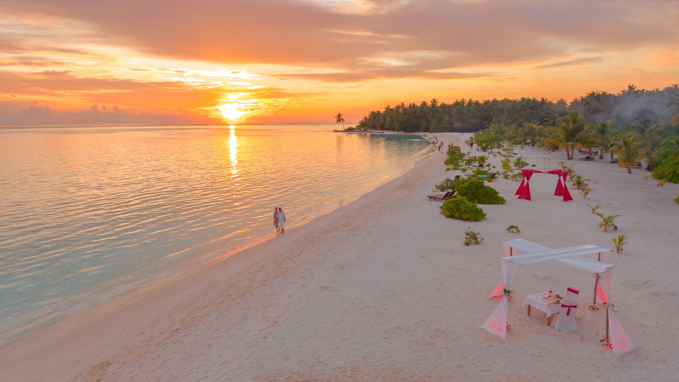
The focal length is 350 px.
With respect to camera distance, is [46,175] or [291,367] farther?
[46,175]

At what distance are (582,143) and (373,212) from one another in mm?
37064

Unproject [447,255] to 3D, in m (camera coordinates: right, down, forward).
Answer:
(3.87, 2.31, 12.53)

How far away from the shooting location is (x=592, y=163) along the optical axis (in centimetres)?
4138

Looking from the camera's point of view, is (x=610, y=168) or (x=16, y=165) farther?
(x=16, y=165)

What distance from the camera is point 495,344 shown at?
24.2 feet

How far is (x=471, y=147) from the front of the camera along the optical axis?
66.6 m

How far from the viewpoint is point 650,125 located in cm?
6444

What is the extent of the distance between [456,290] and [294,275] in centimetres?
522

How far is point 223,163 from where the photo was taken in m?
51.7

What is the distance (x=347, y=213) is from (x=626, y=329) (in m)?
14.7

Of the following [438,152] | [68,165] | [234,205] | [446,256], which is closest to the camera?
[446,256]

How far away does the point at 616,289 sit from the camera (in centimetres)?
957

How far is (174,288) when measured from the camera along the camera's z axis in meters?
11.8

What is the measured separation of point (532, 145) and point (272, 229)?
7082 centimetres

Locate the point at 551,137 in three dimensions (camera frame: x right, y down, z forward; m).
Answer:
(30.07, -7.58, 49.50)

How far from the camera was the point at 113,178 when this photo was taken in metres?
36.0

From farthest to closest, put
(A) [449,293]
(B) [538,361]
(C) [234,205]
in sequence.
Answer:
(C) [234,205] → (A) [449,293] → (B) [538,361]

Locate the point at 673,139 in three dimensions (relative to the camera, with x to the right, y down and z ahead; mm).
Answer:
(27263, -4163, 28562)

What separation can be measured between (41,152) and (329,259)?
7994 cm

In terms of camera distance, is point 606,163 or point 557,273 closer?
point 557,273

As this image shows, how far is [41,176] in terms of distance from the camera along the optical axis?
3669 centimetres

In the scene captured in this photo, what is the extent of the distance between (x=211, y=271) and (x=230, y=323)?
183 inches
